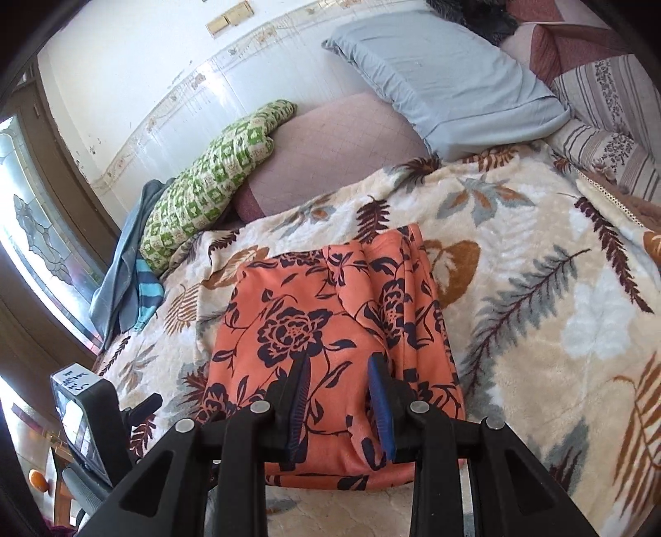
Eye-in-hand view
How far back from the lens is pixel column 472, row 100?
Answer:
About 30.8 cm.
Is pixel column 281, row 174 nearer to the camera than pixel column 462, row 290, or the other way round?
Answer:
Pixel column 462, row 290.
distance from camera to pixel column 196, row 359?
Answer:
About 31.3 cm.
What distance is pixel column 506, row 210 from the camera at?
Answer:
About 28.1 cm.
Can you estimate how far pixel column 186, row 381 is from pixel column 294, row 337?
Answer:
About 21.9 cm.
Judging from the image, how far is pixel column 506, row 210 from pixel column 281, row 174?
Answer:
About 49.6 cm.
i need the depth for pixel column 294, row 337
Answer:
About 22.5 cm.
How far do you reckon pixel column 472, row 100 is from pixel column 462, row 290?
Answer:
About 36.5 cm.
